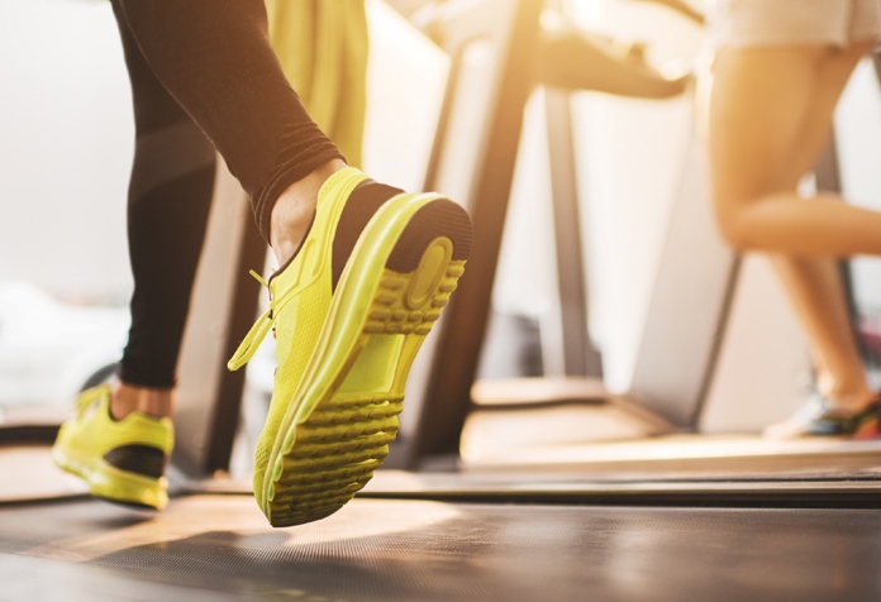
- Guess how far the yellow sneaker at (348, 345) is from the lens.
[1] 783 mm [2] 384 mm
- [1] 783 mm
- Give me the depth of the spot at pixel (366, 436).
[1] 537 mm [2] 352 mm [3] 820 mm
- [3] 820 mm
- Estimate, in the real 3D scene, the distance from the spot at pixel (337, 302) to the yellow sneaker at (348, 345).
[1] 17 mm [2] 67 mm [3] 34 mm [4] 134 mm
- [3] 34 mm
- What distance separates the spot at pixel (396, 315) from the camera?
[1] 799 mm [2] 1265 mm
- [1] 799 mm
